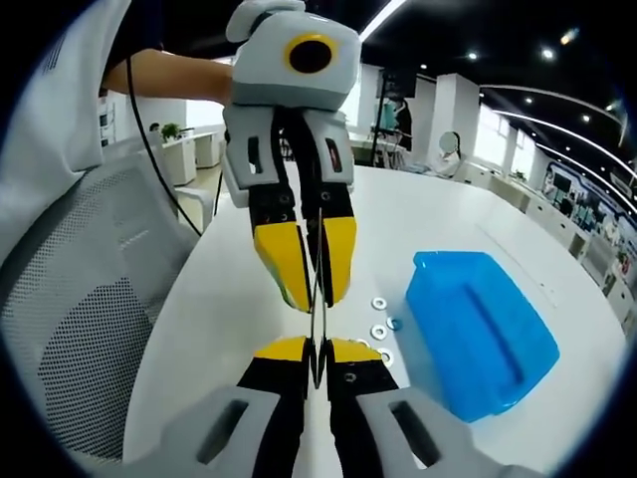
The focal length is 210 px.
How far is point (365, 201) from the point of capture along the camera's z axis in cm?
44.5

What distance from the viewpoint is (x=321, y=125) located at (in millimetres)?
125

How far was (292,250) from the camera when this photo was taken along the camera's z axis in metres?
0.10

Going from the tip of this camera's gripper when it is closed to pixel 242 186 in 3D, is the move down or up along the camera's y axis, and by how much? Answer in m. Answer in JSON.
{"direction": "up", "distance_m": 0.091}

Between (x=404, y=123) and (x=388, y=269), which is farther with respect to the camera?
(x=404, y=123)

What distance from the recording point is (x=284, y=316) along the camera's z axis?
185mm

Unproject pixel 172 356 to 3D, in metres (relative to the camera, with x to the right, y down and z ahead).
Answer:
(-0.126, 0.096, 0.127)

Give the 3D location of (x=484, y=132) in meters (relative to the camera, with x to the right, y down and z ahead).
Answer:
(3.858, -2.609, 3.324)

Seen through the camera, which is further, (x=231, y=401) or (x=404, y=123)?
(x=404, y=123)

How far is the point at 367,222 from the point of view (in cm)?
36.0

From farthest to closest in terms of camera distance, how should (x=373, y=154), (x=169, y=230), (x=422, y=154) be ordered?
(x=422, y=154)
(x=373, y=154)
(x=169, y=230)

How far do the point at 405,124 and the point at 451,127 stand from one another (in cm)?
193.0

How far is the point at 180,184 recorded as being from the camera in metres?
2.73

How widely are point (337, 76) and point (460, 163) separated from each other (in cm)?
244.6

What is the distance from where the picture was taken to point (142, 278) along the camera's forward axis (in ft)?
0.65

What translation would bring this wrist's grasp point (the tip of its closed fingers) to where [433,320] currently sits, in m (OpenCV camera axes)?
(0.095, 0.005, 0.032)

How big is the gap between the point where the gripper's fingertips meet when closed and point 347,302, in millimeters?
84

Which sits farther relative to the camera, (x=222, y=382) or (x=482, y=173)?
(x=482, y=173)

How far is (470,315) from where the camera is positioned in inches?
7.38

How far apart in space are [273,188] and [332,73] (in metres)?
0.08

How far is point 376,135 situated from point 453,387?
2.03 metres

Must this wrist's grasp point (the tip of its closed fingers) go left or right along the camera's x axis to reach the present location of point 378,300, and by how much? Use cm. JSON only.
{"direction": "right", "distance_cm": 5.7}

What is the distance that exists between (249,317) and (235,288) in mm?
43

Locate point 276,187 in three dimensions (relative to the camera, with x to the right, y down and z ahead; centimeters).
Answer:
(-2.3, -2.9, 10.6)

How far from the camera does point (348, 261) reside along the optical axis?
11.4cm

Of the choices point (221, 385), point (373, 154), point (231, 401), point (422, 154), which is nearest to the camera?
point (231, 401)

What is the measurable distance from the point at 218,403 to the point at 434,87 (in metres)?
5.42
